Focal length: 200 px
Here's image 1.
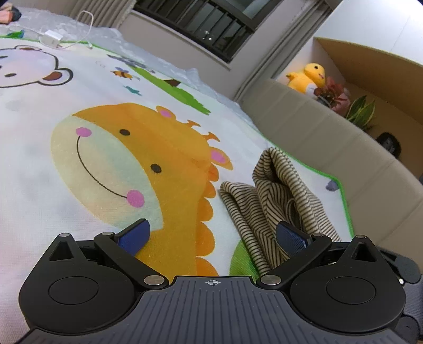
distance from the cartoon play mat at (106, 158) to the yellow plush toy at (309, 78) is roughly 140.4 cm
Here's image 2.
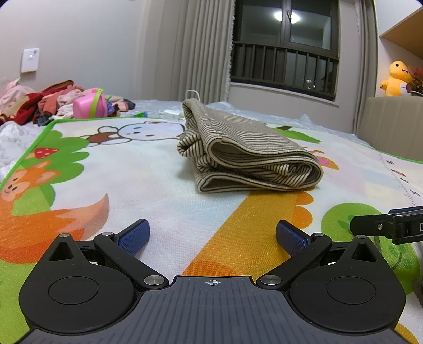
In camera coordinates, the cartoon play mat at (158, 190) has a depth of 19.9 cm.
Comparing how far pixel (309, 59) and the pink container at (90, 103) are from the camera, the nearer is the pink container at (90, 103).
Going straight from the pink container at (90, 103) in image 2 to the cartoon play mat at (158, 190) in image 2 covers 46.2 cm.
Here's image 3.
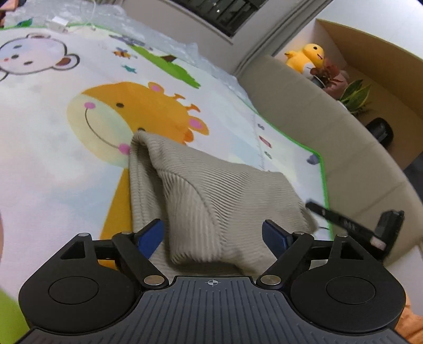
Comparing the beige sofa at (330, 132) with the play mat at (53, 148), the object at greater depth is the beige sofa.
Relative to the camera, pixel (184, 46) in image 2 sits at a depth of 203.1 cm.
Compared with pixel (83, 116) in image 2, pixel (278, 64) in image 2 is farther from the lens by 149.8 cm.
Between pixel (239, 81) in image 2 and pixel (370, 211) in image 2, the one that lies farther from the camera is pixel (239, 81) in image 2.
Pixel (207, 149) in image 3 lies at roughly 35.8 cm from the camera.
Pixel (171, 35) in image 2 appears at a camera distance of 184.9 cm.
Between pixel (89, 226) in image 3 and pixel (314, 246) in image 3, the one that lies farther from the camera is pixel (89, 226) in image 3.
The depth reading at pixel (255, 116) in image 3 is 75.1 cm.
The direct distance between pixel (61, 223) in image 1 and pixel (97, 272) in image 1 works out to 6.3 cm.
